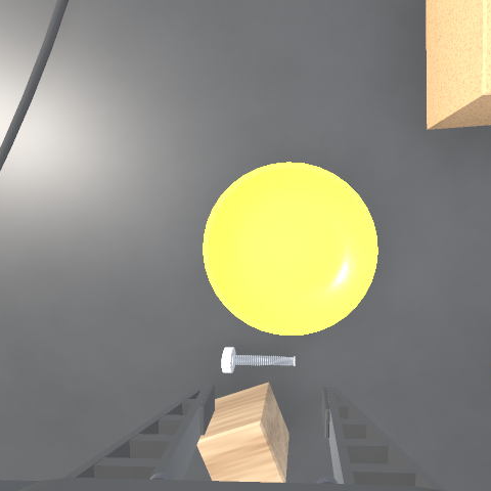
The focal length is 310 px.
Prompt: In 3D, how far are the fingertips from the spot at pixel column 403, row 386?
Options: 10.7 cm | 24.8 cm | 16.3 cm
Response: 10.7 cm

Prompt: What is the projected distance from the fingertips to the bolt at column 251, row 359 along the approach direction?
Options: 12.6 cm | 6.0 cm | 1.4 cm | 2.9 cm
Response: 6.0 cm

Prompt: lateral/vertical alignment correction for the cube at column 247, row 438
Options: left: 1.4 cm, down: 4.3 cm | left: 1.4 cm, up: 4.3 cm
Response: left: 1.4 cm, down: 4.3 cm

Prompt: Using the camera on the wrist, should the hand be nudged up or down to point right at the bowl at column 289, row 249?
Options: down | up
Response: up

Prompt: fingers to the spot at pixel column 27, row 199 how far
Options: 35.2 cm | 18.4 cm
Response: 18.4 cm

